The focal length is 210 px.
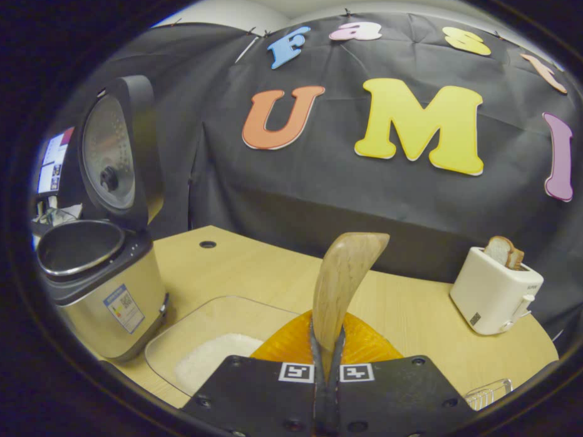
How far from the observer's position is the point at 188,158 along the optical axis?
923 millimetres

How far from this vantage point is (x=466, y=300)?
0.954ft

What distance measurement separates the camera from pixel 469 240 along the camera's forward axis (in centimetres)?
37.9

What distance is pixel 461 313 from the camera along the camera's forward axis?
0.936ft

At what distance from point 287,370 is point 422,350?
0.30 meters

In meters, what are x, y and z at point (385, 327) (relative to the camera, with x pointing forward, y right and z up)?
(0.287, 0.160, -0.217)

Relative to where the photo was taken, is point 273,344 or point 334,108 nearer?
point 273,344

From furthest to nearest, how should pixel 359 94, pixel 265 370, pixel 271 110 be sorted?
1. pixel 271 110
2. pixel 359 94
3. pixel 265 370

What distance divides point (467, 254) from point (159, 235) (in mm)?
1275

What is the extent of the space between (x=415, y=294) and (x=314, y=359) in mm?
445

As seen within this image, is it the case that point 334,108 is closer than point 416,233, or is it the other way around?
point 416,233

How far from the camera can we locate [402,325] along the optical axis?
28.7 centimetres

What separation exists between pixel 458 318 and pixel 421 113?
23.57 inches

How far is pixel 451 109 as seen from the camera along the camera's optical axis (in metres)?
0.36

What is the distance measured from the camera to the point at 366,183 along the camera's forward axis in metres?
0.54

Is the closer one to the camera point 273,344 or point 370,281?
point 273,344

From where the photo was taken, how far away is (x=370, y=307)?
35.3 centimetres

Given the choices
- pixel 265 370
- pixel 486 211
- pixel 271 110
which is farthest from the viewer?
pixel 271 110

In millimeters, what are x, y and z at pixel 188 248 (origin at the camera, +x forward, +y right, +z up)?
(586, -328, -99)

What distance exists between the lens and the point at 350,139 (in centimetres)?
55.8

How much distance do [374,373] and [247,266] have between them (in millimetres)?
491

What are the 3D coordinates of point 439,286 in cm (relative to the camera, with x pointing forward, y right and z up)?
(42.4, 39.7, -20.5)

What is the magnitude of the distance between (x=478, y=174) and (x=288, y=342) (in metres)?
0.56
